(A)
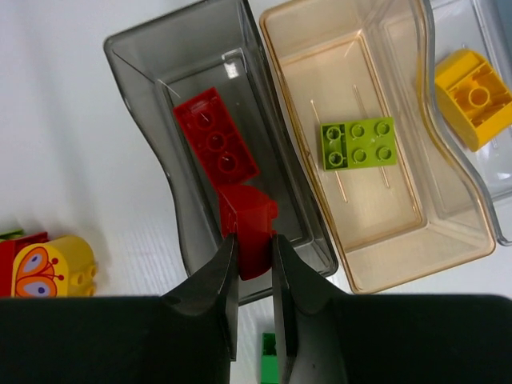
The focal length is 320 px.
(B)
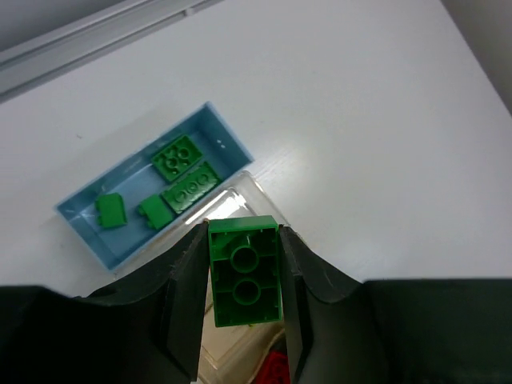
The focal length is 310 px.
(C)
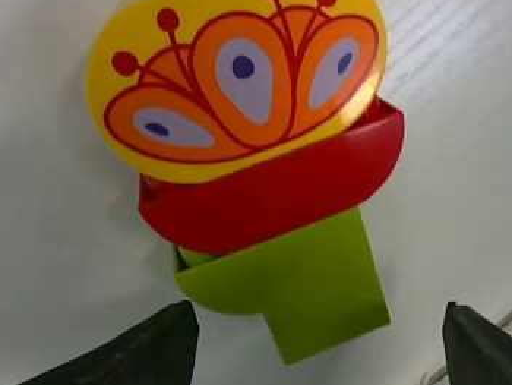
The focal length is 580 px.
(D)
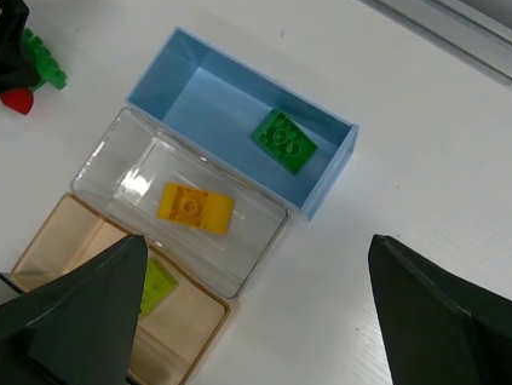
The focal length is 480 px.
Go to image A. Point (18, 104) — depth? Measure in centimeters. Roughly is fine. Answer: Its depth is about 23 centimeters.
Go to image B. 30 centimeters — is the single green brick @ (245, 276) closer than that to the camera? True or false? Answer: true
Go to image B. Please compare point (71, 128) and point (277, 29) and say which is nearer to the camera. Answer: That's point (71, 128).
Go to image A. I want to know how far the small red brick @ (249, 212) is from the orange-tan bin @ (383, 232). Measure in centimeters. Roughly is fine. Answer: That's roughly 14 centimeters.
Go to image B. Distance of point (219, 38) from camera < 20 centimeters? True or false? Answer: false
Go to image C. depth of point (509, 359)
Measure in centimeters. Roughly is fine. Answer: Point (509, 359) sits about 9 centimeters away.
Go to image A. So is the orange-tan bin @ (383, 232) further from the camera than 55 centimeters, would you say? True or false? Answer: false
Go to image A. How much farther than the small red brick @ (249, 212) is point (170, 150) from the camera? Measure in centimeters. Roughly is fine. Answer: About 7 centimeters.
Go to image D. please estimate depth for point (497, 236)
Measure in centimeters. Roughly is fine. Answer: Roughly 38 centimeters from the viewpoint.
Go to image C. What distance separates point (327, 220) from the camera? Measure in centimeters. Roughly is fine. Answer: Estimated at 14 centimeters.
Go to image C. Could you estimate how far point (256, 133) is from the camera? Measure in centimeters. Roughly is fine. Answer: Its depth is about 13 centimeters.
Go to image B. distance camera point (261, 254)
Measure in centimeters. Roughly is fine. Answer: Approximately 14 centimeters.
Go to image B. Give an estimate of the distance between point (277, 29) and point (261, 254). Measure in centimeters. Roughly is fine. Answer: Somewhere around 38 centimeters.
